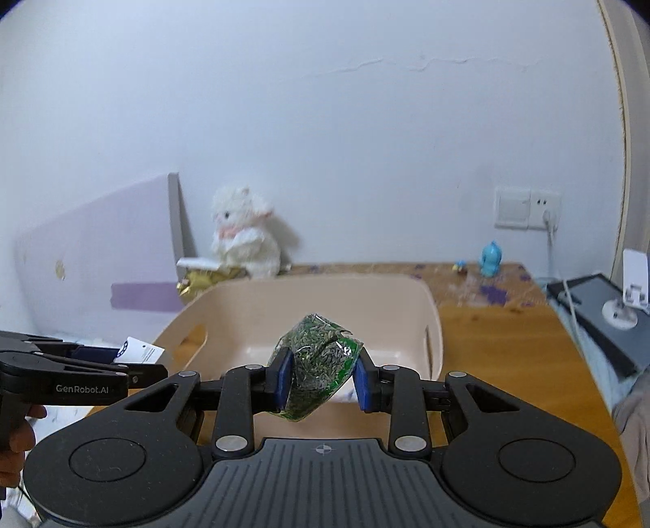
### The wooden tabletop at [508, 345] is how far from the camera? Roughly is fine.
Maybe 15 inches.

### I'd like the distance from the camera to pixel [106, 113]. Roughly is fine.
I'd say 26 inches.

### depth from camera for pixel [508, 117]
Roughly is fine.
I'd estimate 19 inches.

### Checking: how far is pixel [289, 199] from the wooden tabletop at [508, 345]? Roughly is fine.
I get 22 inches.

